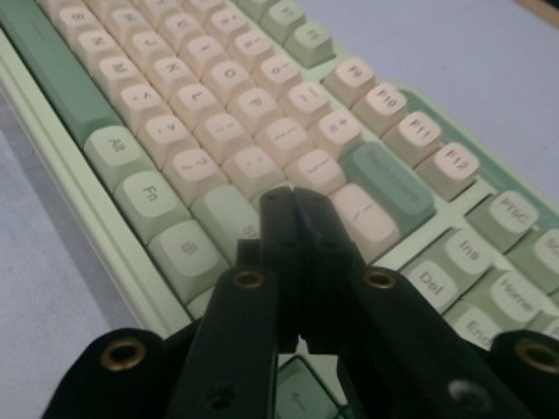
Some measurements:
[INFO] depth at the green Backspace key seen at column 386, row 185: 5 inches
